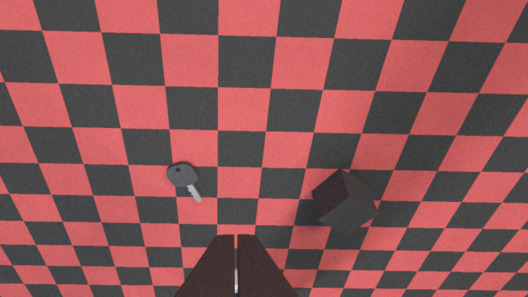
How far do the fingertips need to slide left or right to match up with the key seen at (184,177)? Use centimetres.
3.9 centimeters left
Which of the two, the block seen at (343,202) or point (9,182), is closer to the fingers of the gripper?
the block seen at (343,202)
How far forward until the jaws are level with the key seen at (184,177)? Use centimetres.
about 15.5 centimeters
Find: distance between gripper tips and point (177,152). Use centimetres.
about 19.1 centimeters
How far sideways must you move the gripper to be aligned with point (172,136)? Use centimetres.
4.5 centimeters left
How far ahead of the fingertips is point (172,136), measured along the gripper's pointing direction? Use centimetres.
about 15.8 centimeters
